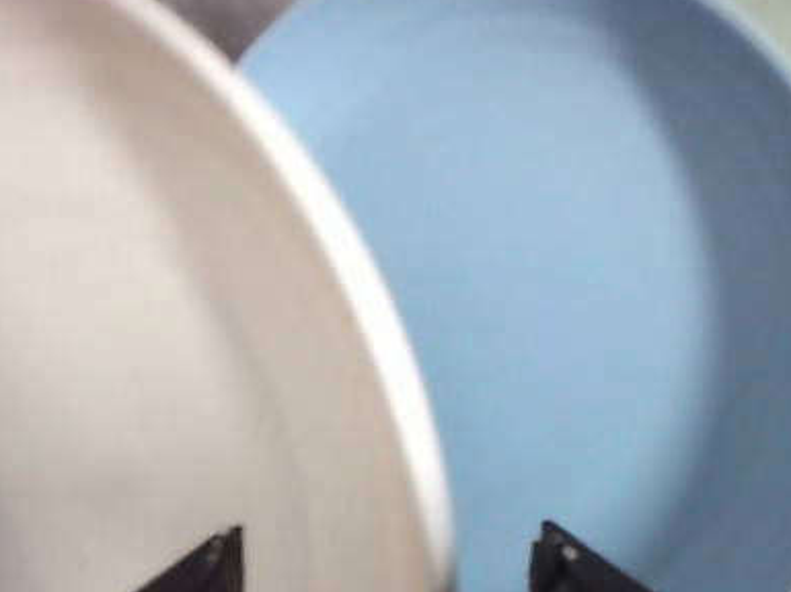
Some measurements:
Does the blue plate at 621,284 lie left or right of the jaws?
A. right
B. left
A. right
After a 5.3 centimeters push forward along its pointing axis, is the end effector still shy of the blue plate at 621,284?
A. No
B. Yes
B. Yes
